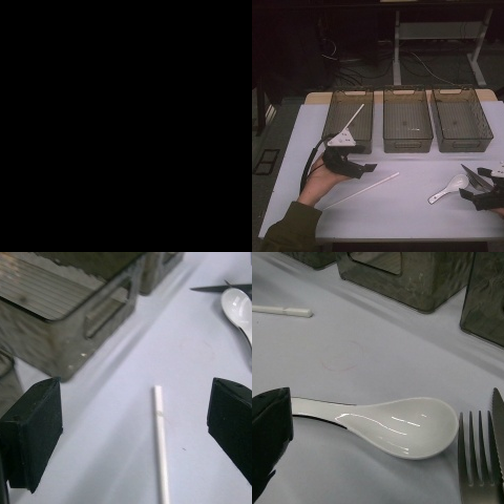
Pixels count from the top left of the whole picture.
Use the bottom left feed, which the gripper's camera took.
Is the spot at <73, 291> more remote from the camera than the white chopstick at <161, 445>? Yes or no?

yes

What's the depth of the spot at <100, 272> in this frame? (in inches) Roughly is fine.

about 12 in

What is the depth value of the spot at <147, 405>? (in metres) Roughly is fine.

about 0.21 m

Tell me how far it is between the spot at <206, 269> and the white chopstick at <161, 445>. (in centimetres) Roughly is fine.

about 32 cm

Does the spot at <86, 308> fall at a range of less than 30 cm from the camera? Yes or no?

yes

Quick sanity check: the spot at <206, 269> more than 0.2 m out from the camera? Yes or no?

yes

